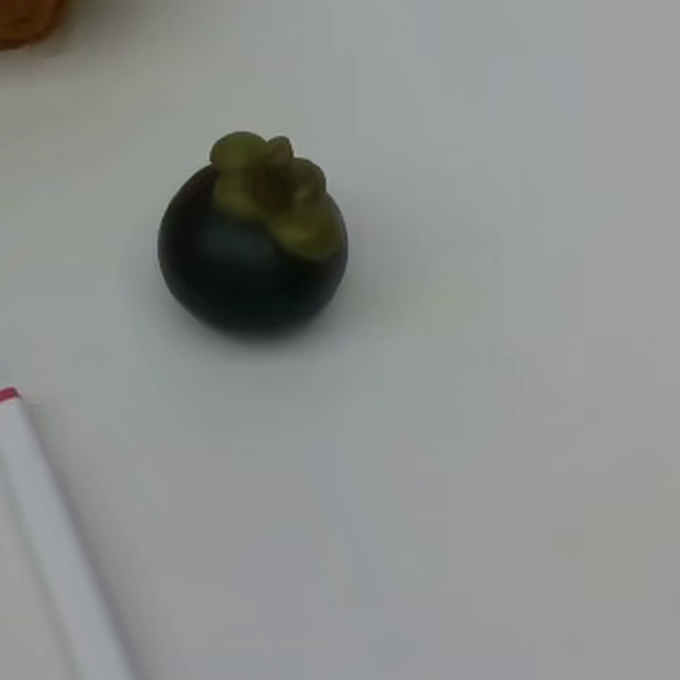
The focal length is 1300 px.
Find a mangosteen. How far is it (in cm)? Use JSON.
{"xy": [251, 232], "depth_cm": 40.3}
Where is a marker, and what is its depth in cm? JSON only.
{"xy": [89, 627], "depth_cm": 36.1}
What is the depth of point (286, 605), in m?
0.377
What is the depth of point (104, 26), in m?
0.545
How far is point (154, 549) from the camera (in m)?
0.391
